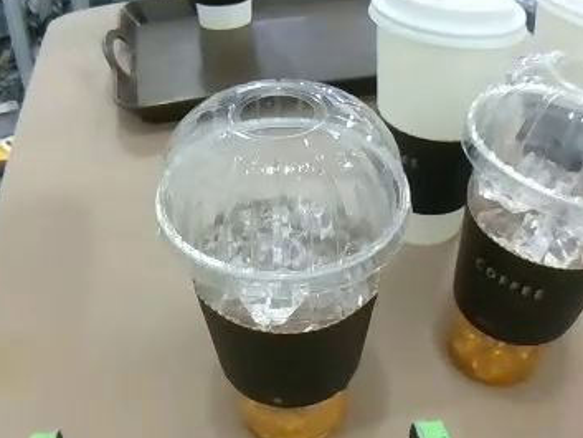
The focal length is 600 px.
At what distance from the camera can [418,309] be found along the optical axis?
35.7cm

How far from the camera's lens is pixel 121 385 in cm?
31.8

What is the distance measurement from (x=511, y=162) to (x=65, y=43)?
0.62 meters

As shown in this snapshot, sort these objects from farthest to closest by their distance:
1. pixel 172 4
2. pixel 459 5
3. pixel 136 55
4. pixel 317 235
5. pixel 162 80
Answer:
pixel 172 4 → pixel 136 55 → pixel 162 80 → pixel 459 5 → pixel 317 235

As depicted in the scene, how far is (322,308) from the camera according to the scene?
0.20 metres

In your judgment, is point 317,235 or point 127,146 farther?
point 127,146

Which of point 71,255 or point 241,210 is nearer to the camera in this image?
point 241,210

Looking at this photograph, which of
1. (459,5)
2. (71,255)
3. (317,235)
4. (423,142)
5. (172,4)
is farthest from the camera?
(172,4)

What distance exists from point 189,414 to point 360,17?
551 mm

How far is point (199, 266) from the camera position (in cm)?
18.6

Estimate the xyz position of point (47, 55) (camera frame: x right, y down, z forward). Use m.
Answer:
(-0.293, -0.199, 0.660)

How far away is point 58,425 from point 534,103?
0.28 meters

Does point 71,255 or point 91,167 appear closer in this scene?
point 71,255

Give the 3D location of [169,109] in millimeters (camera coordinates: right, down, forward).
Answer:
(-108, -97, 517)

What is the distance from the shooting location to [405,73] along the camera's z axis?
31.9cm

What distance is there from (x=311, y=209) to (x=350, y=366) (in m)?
0.09

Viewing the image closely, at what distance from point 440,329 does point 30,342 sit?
0.827 feet

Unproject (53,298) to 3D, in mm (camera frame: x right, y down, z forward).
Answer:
(-157, 51, 370)

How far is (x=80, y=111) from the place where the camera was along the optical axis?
0.55 metres

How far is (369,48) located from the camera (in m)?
0.64

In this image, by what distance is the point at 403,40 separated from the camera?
1.001 ft

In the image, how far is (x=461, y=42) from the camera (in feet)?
0.95

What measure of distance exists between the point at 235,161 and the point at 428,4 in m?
0.16
